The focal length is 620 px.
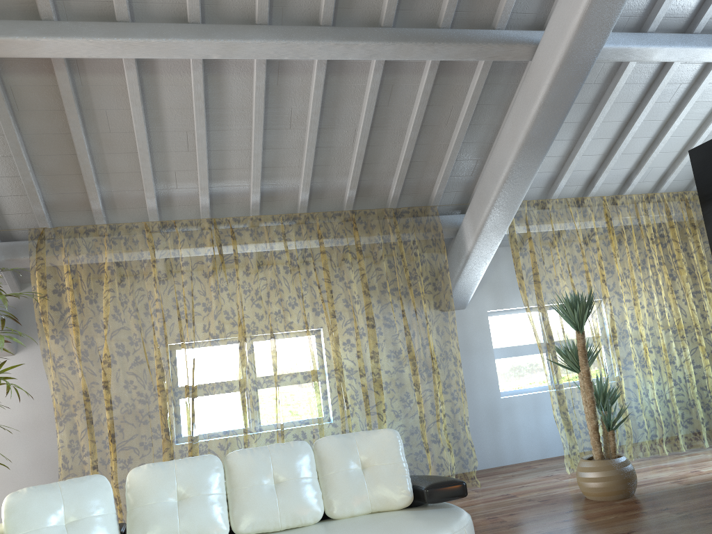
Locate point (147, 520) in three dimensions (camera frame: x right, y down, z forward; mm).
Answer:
(-995, 1211, 2945)

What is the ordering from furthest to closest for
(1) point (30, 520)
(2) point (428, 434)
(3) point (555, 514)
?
(2) point (428, 434), (3) point (555, 514), (1) point (30, 520)

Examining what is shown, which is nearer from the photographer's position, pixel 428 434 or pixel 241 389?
pixel 428 434

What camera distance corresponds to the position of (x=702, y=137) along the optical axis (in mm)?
5939

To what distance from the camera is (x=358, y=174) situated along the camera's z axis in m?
5.33

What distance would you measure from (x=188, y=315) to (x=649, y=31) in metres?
8.49

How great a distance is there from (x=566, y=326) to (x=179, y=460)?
991 cm

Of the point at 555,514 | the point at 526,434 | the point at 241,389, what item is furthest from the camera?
the point at 241,389

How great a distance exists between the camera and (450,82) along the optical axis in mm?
4824

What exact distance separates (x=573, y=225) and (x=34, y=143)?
33.2ft

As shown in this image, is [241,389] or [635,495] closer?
[635,495]

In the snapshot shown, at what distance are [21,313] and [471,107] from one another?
4360mm

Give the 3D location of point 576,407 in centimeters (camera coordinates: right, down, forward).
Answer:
(405, 258, 1130)

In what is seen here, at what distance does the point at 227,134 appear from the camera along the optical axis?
476 cm

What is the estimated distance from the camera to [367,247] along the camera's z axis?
11.6 metres

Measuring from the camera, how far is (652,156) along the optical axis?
600 centimetres

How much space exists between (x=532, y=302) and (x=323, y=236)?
420 cm

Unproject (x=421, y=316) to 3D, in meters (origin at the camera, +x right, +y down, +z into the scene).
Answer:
(1.17, 0.89, 11.07)

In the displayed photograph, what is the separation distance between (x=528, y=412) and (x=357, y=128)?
11.7ft

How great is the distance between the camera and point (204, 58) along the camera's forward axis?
3.91 metres

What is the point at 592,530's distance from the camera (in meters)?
3.78

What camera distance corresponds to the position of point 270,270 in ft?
37.0

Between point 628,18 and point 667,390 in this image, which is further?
point 667,390
